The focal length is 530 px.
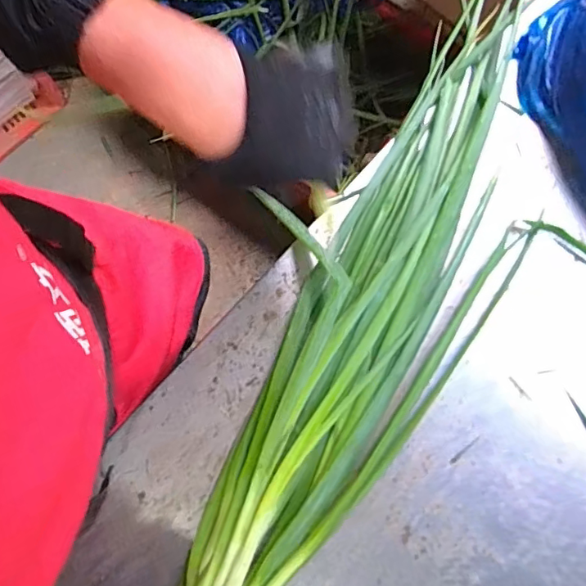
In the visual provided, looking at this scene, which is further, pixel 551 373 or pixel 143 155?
pixel 143 155

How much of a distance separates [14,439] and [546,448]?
1.639ft

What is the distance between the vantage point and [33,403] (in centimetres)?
23.1

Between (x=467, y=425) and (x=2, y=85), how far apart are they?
4.085 ft

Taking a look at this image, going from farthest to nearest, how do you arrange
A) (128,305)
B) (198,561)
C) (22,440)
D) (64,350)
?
(128,305) → (198,561) → (64,350) → (22,440)

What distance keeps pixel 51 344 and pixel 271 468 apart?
0.260 meters

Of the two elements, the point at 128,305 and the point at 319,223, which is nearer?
the point at 319,223

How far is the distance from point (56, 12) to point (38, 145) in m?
1.246

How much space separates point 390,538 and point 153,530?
0.729 ft

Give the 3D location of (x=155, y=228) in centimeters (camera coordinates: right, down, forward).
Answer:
(-19.1, -9.0, 69.9)

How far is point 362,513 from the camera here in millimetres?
526

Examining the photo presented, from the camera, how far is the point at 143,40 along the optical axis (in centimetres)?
25.3

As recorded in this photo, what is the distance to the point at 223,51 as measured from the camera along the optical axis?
282mm

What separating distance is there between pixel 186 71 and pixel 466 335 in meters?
0.391

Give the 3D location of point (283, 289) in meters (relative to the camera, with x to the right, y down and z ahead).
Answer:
(-0.012, -0.006, 0.534)

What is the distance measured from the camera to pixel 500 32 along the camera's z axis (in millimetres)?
530

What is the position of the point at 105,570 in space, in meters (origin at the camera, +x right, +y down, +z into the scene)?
(-0.176, 0.254, 0.503)

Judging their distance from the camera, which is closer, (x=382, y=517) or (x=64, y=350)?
(x=64, y=350)

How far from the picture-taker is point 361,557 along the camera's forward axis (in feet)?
1.717

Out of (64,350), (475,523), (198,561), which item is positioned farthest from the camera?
(475,523)

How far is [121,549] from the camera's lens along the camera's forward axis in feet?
1.662

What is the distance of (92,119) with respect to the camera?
131.0cm

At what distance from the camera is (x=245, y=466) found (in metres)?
0.477
